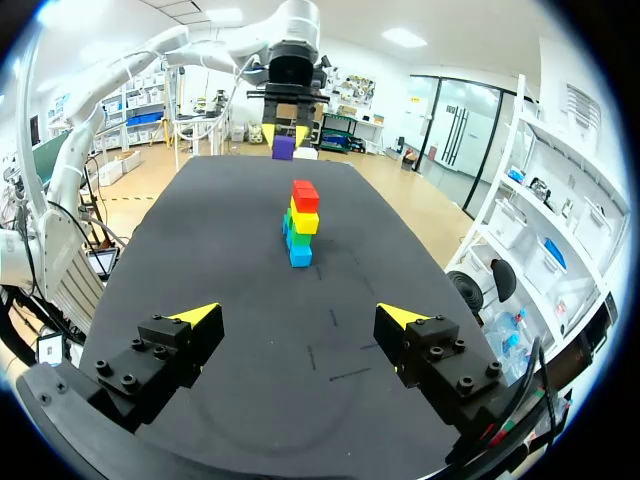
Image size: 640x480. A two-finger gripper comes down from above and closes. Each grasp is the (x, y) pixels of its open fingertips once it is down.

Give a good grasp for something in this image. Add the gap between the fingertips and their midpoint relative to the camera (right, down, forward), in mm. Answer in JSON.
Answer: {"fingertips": [[289, 208], [319, 209]], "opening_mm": 52, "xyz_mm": [-4, -40, 346]}

